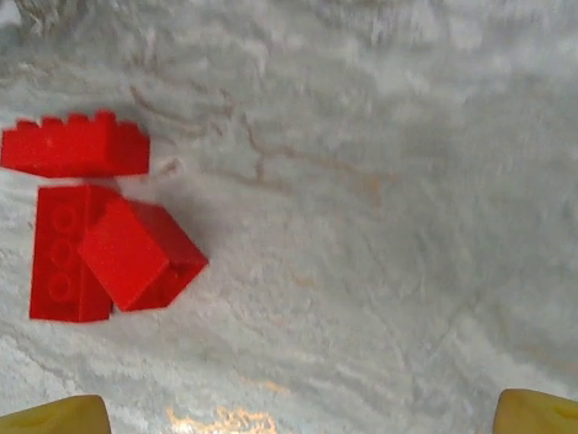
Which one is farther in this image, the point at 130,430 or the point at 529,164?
the point at 130,430

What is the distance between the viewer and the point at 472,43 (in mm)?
191

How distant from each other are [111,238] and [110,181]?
5.3cm

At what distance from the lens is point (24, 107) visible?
0.27m

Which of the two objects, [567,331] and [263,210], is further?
[263,210]

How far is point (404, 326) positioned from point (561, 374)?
5.7 centimetres

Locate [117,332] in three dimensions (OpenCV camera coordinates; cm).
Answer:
(-8.4, 5.6, 23.4)

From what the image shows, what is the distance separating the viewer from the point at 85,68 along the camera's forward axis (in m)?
0.26

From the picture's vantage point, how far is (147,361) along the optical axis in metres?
0.23

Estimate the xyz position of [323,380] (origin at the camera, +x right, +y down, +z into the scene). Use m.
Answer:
(0.014, 0.068, 0.197)

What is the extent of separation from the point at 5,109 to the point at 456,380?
27.5cm

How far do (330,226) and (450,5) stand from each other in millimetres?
102

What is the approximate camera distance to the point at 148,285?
19.5cm

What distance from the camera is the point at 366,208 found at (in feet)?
0.65

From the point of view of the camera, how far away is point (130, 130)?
22.6 cm

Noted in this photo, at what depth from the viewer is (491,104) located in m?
0.19

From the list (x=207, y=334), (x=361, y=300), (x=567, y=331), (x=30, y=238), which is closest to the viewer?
(x=567, y=331)

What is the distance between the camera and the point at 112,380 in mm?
232

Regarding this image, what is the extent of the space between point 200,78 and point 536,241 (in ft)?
0.54

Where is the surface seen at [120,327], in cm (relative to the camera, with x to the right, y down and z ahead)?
(-8.2, 5.4, 23.4)

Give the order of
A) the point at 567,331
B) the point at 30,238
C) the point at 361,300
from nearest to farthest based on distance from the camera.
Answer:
the point at 567,331
the point at 361,300
the point at 30,238

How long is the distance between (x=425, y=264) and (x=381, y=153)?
0.160ft

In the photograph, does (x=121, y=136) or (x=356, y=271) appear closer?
(x=356, y=271)
